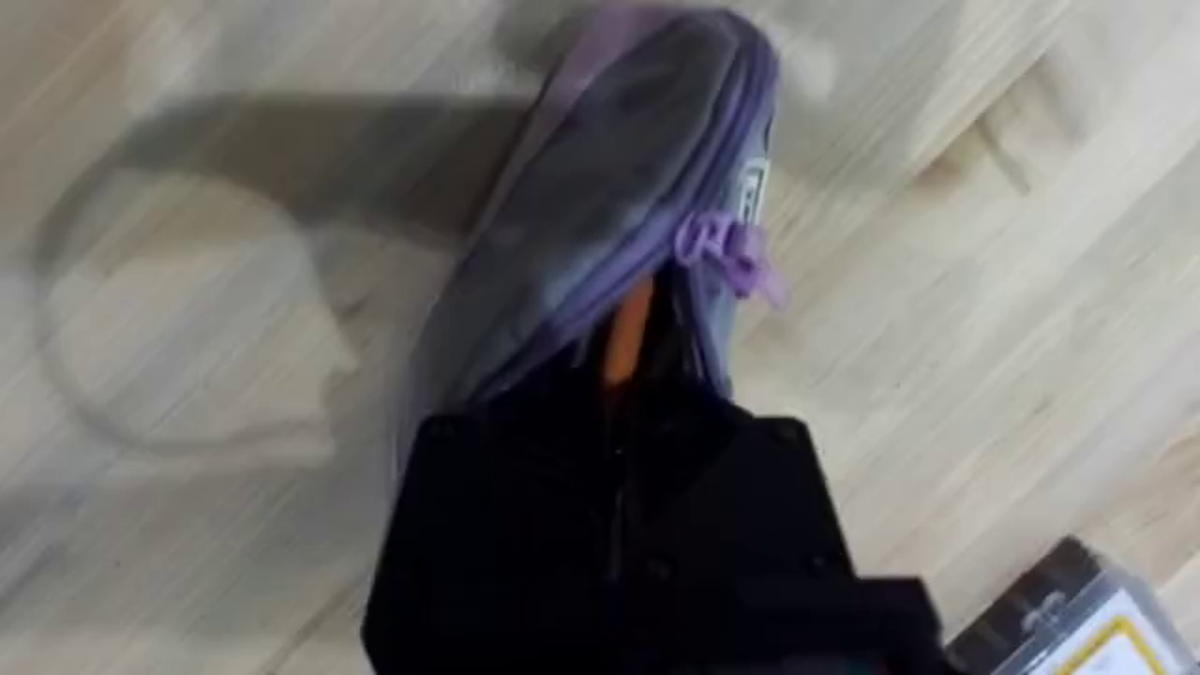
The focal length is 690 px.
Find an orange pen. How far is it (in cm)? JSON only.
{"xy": [625, 347], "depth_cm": 17.6}
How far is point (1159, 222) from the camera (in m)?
0.326
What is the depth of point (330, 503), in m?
0.270
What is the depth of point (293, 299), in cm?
24.4
